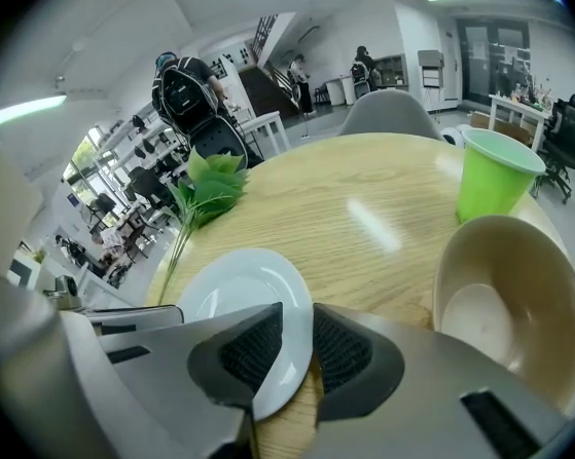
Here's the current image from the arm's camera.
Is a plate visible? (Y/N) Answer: Y
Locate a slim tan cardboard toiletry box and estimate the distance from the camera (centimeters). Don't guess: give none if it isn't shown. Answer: none
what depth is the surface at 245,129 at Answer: 129.4 cm
